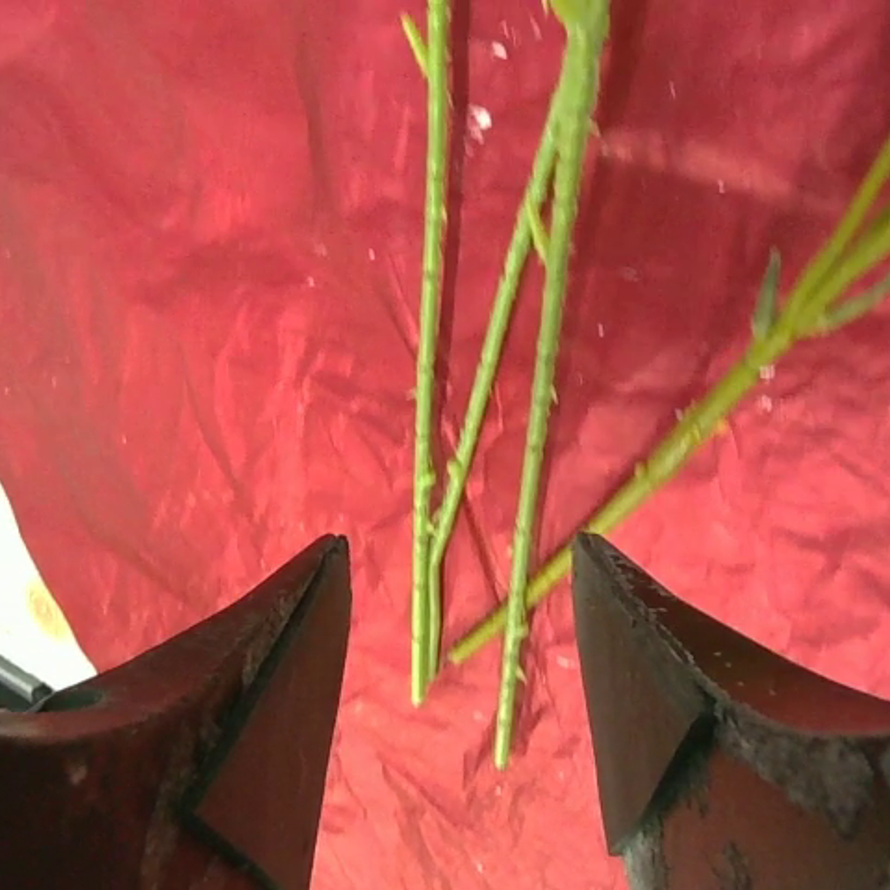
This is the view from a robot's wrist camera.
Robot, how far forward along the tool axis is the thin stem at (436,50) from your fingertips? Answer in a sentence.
To be level with the thin stem at (436,50), the gripper must still advance 12.3 cm.
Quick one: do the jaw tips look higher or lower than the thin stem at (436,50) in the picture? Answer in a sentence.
The jaw tips are lower in the picture.
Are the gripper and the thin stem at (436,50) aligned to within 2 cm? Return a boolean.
False
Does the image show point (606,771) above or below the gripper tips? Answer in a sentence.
Point (606,771) appears below the gripper tips in the image.
